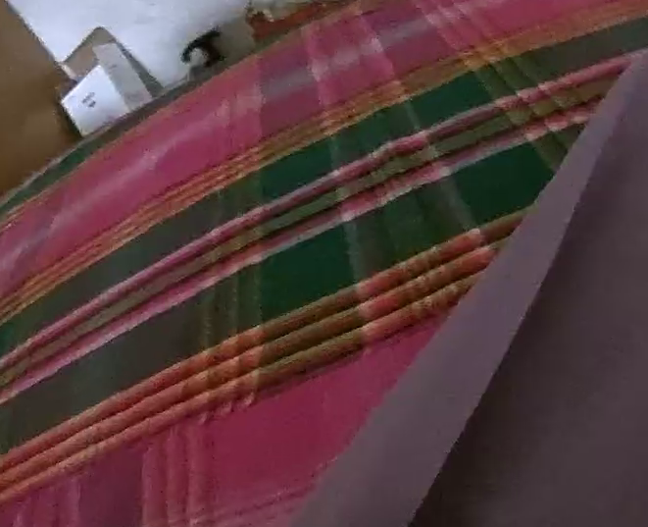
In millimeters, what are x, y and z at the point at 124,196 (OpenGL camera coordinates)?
(-123, 45, -362)

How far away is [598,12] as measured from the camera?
0.276m

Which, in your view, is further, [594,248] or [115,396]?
[115,396]

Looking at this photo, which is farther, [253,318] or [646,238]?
[253,318]

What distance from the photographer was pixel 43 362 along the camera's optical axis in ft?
0.904

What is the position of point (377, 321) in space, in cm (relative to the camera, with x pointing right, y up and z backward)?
(1.7, -1.8, -18.8)

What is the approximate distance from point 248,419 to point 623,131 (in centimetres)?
15.5

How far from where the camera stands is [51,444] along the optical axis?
0.749 ft

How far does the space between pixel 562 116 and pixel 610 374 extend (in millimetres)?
129

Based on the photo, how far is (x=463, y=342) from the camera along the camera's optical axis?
146 mm

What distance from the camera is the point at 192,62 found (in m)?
1.301

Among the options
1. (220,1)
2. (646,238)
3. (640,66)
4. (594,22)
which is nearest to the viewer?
(646,238)

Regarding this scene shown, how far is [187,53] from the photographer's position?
128.9 cm

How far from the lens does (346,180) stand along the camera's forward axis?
0.836 ft

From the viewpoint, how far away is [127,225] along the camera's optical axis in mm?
329

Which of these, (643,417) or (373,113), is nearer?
(643,417)

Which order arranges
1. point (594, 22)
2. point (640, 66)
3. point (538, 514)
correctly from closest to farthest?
point (538, 514) < point (640, 66) < point (594, 22)

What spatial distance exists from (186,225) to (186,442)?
131mm

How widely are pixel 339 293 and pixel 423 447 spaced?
8.4cm

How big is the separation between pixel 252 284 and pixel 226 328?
0.021 meters

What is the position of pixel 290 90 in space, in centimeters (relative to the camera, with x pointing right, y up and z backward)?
(-2.0, 10.4, -35.2)

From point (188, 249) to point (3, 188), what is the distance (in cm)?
103.4

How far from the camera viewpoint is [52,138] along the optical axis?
4.216 feet
